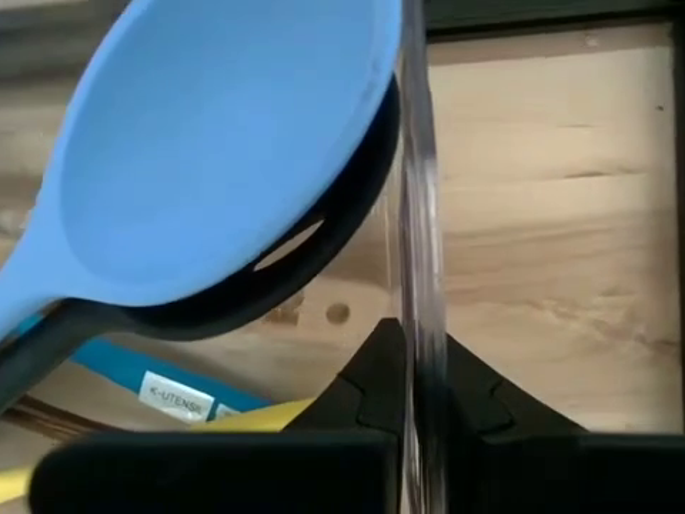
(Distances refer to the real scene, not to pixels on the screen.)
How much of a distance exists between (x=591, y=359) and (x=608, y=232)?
4.7 centimetres

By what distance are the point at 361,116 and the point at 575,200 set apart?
0.120 m

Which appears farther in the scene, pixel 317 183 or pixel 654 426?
pixel 654 426

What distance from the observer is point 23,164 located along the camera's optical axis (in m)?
0.194

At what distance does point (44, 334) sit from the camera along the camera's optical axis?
112 mm

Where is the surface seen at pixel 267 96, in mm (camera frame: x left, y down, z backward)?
(13, -28, -82)

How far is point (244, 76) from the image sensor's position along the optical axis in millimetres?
84

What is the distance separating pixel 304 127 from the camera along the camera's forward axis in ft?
0.259

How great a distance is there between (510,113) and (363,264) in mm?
77

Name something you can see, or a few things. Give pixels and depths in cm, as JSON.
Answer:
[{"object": "black spoon", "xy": [320, 244], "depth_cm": 9.1}]

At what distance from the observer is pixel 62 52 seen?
18.0 cm

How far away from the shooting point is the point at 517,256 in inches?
6.58

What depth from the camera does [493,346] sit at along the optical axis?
170 millimetres

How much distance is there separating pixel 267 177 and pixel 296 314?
105 millimetres

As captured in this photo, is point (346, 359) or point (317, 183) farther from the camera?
point (346, 359)

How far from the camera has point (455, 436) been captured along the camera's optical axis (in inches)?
2.52

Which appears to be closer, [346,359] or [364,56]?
[364,56]

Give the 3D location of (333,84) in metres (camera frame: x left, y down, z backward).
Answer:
(0.001, -0.028, -0.076)
